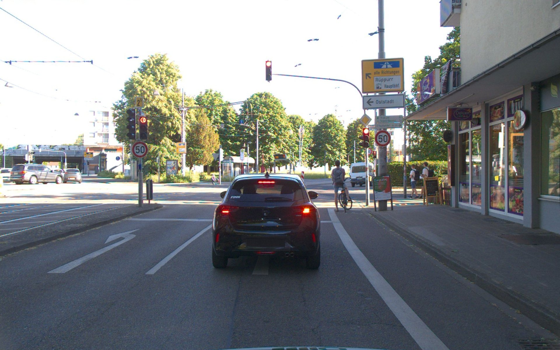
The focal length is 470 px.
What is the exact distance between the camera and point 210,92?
3028 inches

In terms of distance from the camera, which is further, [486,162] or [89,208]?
[89,208]

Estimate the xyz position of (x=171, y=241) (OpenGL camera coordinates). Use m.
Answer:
(-2.44, -1.41, -10.13)

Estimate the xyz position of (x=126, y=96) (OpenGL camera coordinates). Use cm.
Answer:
(-1925, 883, -5738)

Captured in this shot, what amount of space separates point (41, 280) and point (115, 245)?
9.58 feet

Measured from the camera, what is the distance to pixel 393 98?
17443 mm

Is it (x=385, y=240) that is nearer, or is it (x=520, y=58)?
(x=520, y=58)

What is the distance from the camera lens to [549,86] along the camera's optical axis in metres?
10.2

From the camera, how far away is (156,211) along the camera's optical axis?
1710 cm

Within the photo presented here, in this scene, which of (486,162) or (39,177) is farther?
(39,177)

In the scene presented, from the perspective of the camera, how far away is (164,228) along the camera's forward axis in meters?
12.1

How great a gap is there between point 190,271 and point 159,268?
57 cm

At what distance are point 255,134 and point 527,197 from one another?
66.1 meters

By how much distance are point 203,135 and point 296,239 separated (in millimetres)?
56714

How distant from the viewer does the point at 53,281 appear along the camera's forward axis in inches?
251

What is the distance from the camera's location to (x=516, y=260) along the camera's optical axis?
23.7 feet

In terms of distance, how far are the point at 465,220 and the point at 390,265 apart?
5.57 meters

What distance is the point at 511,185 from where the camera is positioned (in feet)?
40.2

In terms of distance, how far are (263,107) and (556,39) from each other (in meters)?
68.5

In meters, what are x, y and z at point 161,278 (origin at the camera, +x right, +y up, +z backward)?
(-1.73, -1.42, -6.62)

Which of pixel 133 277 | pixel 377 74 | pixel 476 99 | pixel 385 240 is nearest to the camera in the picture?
pixel 133 277

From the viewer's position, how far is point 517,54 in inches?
318

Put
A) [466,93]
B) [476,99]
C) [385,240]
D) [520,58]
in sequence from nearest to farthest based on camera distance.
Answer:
[520,58] < [385,240] < [466,93] < [476,99]
